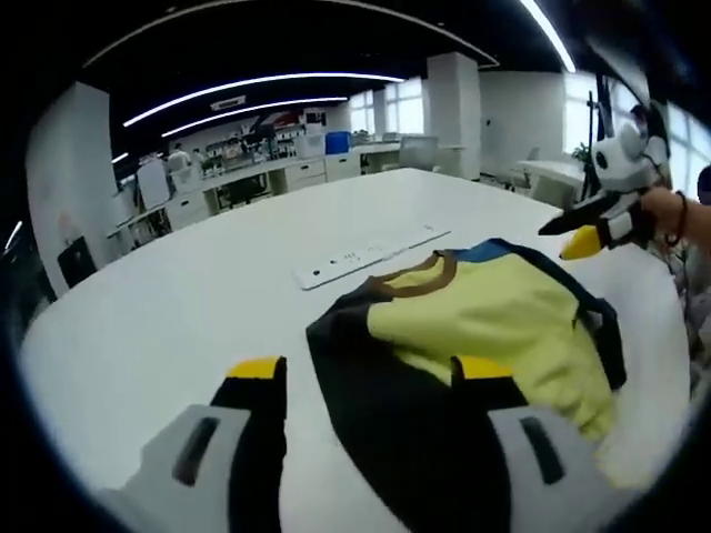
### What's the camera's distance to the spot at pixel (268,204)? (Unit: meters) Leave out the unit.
0.727

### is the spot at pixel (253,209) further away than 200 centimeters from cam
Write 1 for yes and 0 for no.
0

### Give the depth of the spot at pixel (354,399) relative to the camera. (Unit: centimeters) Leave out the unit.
16.8

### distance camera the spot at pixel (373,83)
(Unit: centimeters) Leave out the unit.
526.0

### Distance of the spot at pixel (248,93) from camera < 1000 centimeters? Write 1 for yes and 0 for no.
1

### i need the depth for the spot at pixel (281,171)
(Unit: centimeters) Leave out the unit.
207.1

